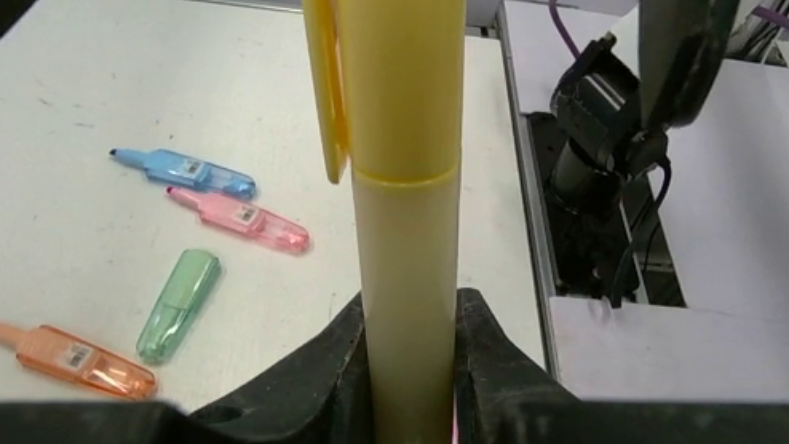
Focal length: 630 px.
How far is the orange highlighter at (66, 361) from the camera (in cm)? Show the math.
Actual size ≈ 2.6 cm
Edges: (60, 379), (76, 338)
Apparent size = √((76 − 60)² + (379 − 338)²) = 44 px
Depth = focal length × actual size / apparent size = 630 × 2.6 / 44 = 37.2 cm
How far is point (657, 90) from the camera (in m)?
0.08
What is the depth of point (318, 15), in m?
0.07
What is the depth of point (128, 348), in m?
0.41
